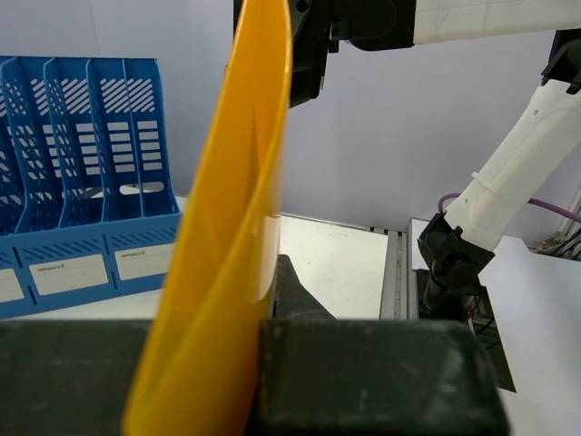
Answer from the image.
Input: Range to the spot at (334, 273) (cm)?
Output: 60.8
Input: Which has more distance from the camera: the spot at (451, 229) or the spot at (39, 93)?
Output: spot at (39, 93)
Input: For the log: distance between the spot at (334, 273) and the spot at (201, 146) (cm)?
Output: 45.2
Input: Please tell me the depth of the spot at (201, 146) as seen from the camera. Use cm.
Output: 84.3
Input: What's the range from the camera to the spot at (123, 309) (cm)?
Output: 51.1
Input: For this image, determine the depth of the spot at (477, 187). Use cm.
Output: 43.0
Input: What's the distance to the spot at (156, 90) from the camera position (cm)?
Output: 63.6
